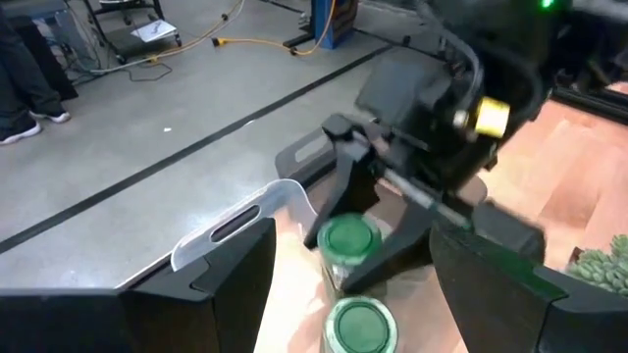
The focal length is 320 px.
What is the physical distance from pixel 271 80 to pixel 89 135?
1.20 m

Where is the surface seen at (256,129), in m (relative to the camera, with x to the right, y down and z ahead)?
(-0.356, -0.294, 1.877)

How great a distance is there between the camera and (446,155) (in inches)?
7.92

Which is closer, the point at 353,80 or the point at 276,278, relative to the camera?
the point at 276,278

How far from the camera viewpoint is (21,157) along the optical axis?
172.7 centimetres

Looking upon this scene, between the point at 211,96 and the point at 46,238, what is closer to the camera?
the point at 46,238

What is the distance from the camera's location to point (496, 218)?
164mm

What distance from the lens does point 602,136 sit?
1.679 ft

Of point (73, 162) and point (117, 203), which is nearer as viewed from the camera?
point (117, 203)

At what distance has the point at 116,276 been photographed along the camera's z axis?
1.22 m

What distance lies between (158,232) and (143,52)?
6.271 feet

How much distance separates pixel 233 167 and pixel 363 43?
1799 millimetres

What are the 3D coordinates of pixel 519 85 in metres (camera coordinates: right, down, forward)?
(0.129, -0.060, 0.200)

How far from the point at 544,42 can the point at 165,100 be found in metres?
2.30

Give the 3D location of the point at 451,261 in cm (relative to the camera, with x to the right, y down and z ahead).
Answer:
(3.9, 2.3, 9.1)

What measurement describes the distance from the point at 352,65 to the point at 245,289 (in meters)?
2.58

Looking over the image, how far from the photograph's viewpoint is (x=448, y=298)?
93mm

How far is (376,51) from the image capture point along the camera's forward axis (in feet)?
8.70

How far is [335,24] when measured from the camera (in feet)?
8.70

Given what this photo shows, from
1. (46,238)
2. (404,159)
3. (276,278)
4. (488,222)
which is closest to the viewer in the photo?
(488,222)

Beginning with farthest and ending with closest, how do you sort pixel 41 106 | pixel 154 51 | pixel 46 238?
1. pixel 154 51
2. pixel 41 106
3. pixel 46 238

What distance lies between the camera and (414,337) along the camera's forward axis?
0.30m

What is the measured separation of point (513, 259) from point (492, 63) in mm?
156
